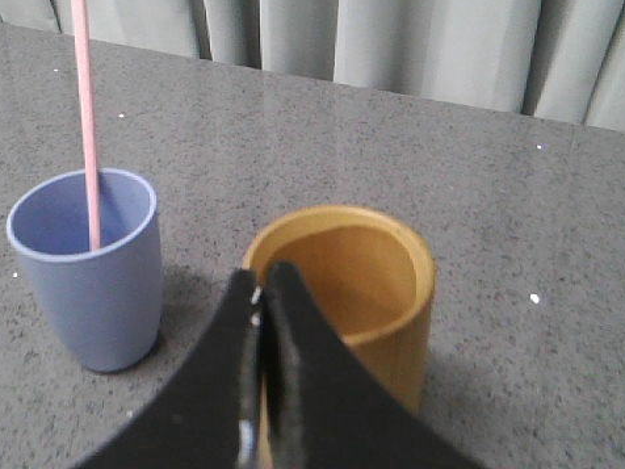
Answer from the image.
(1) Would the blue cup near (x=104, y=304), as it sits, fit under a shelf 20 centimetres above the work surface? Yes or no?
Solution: Yes
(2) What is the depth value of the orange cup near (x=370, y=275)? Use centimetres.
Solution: 31.0
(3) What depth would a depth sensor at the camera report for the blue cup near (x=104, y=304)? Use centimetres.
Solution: 33.8
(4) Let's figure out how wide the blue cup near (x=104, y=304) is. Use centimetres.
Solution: 7.0
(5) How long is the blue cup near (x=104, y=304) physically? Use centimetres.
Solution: 11.8
